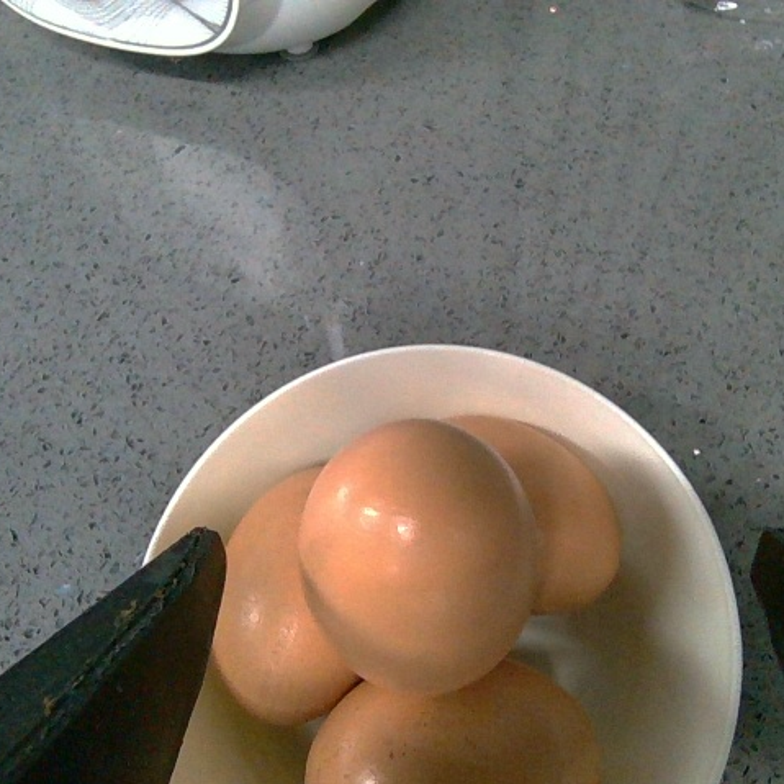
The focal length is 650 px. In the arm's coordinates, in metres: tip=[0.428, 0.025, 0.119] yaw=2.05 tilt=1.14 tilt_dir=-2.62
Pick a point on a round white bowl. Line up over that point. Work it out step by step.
Round white bowl: pixel (680, 727)
Spot straight below the gripper: (476, 546)
Gap right in the image ≈ 0.038 m
Gap up in the image ≈ -0.018 m
Image right, in the arm's axes = (cos(yaw), sin(yaw)) = (cos(2.05), sin(2.05)) = (-0.461, 0.887)
Image up, in the arm's axes = (-sin(yaw), cos(yaw)) = (-0.887, -0.461)
Move = gap right × image right + gap up × image up = 0.038 × (-0.461, 0.887) + (-0.018) × (-0.887, -0.461) = (-0.002, 0.042) m
New position = tip + move = (0.428, 0.025) + (-0.002, 0.042) = (0.426, 0.067) m
Distance to move = √((-0.002)² + 0.042²) = 0.042 m
Lined up before moving (within 0.02 m)? 0.042 ≥ 0.02, so no
